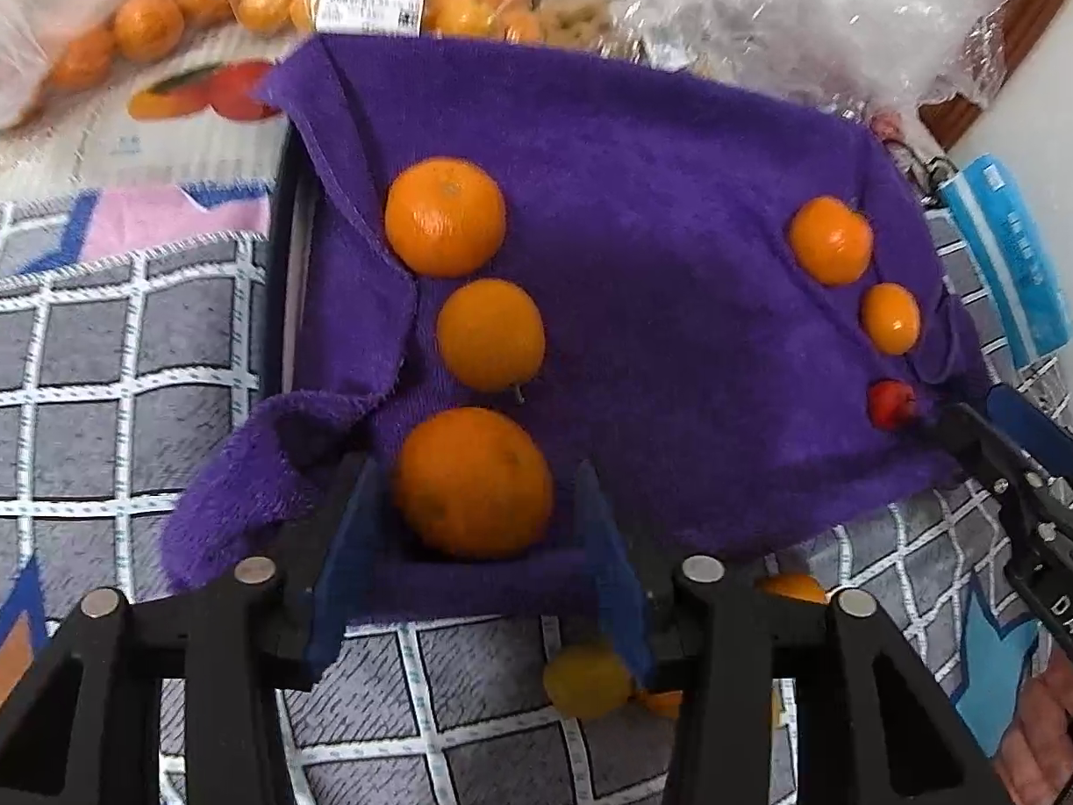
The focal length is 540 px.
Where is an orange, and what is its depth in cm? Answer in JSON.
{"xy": [475, 490], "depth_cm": 12.1}
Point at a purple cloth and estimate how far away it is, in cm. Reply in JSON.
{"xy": [708, 376], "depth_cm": 18.8}
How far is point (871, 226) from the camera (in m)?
0.248
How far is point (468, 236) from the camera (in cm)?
16.8
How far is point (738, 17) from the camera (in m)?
0.233
